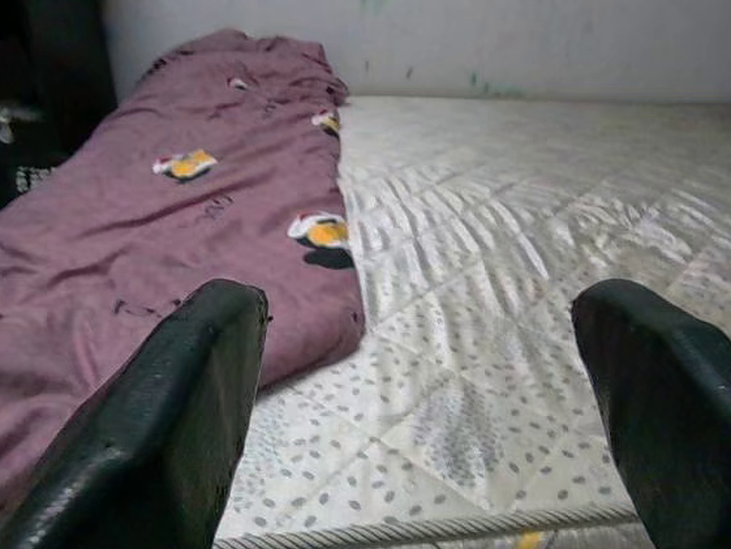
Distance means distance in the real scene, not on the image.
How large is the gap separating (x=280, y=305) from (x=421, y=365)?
0.126 meters

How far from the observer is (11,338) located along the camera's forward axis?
331 mm

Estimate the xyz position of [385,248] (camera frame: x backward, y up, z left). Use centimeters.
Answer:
(-62.6, 3.1, -2.3)

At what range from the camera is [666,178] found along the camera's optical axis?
0.889 metres

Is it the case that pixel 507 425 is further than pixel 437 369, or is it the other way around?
pixel 437 369

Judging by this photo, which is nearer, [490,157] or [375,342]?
[375,342]

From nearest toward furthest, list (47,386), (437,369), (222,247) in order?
(47,386), (437,369), (222,247)

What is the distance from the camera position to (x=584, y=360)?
102mm

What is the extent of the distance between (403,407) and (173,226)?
14.44 inches

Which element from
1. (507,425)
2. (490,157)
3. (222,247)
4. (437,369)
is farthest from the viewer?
(490,157)

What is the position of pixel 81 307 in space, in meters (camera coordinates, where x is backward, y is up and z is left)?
(-0.386, -0.023, 0.204)

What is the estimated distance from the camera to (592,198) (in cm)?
78.6

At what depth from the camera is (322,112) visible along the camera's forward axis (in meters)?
1.073

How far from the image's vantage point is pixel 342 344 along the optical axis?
1.431 feet

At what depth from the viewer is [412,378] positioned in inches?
16.57

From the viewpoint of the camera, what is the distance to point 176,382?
6.3cm

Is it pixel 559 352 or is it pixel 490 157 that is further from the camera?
pixel 490 157

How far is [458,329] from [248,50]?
108.4 centimetres

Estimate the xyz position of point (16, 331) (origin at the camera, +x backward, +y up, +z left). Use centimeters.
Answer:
(-33.7, -3.6, 21.7)

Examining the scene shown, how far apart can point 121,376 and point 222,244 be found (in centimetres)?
51.4

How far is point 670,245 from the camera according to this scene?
0.651 metres

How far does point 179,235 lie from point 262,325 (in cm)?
51.8

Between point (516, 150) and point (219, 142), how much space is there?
54.3 centimetres
